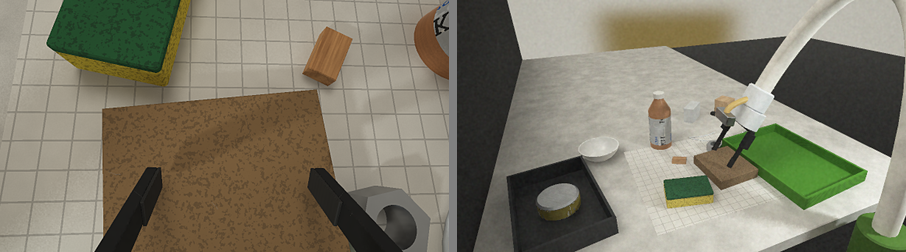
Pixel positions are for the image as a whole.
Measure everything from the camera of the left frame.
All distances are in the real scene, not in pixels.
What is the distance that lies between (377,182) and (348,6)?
0.456 feet

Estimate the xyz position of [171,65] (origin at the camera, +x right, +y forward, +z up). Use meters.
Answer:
(-0.037, 0.143, 0.042)

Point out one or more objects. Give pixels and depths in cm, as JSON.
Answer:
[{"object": "box", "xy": [223, 176], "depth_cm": 11.4}, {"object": "block", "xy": [327, 56], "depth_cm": 14.9}, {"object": "nut", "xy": [398, 215], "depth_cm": 13.3}, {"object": "sponge", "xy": [122, 32], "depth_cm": 12.0}]

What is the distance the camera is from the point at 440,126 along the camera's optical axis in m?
0.158

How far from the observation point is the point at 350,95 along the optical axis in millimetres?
157

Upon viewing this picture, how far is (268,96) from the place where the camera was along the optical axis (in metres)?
0.125

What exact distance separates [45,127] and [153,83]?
0.075 m

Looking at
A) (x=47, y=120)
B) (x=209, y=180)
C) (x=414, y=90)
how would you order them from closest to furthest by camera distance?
(x=209, y=180), (x=47, y=120), (x=414, y=90)

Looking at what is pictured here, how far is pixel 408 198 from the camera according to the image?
0.411 feet

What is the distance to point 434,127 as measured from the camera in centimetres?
15.8

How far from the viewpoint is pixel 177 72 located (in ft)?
0.490

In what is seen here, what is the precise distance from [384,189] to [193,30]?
0.550 feet

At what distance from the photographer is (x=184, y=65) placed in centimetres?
15.1

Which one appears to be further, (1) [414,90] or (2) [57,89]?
(1) [414,90]

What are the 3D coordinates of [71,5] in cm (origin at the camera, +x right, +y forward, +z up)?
(-9.0, 12.1, 7.1)

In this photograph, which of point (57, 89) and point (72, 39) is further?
point (57, 89)

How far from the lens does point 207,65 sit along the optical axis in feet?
0.499

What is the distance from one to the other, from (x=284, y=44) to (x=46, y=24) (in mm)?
176
